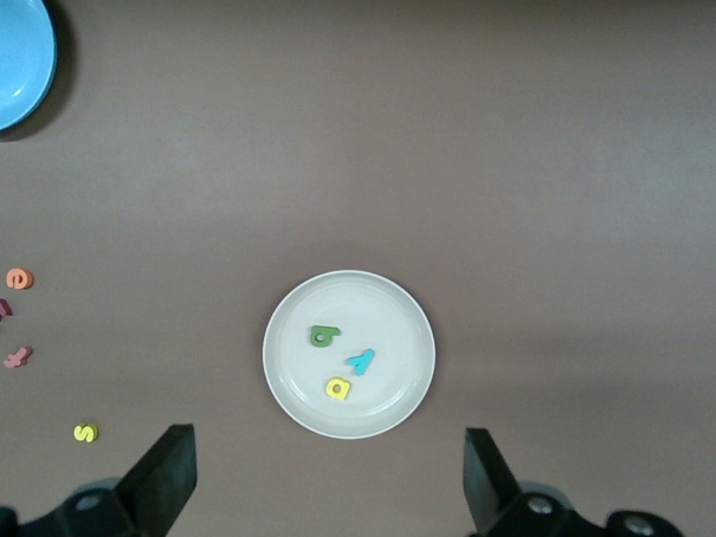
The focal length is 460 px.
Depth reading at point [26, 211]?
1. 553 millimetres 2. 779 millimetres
1
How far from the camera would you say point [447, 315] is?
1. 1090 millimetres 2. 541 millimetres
2
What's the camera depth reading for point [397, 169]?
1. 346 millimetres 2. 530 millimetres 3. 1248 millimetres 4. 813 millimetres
2
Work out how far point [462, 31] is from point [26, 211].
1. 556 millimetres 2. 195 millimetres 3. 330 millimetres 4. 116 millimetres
1
